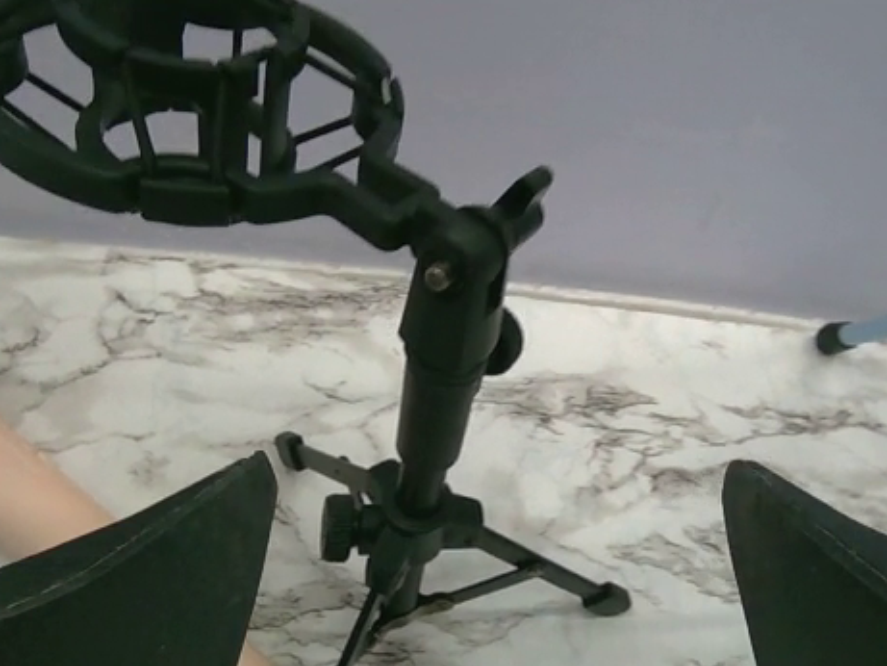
The arm's lateral step to align the jaws with the tripod leg located at (347, 661) is 0.054m left.
Straight-line range from the fingertips to the tripod mount located at (122, 6): 0.137m.
In the pointing direction, the distance still to close between the jaws and the tripod leg located at (347, 661) is 0.007m.
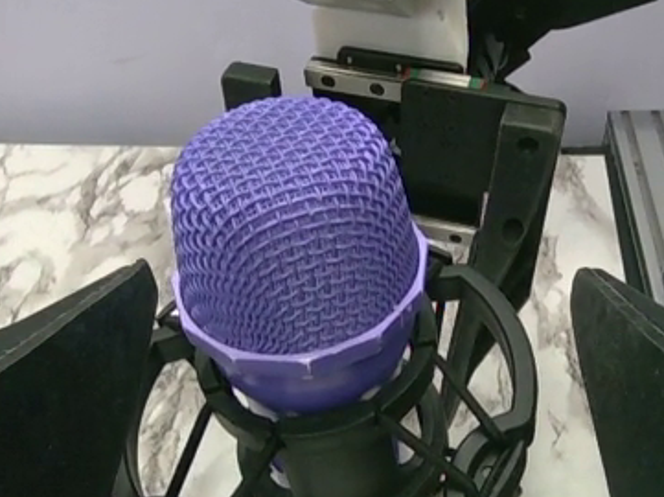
The arm's lateral step to align the jaws with the purple mic located at (300, 245) is 0.009m left.
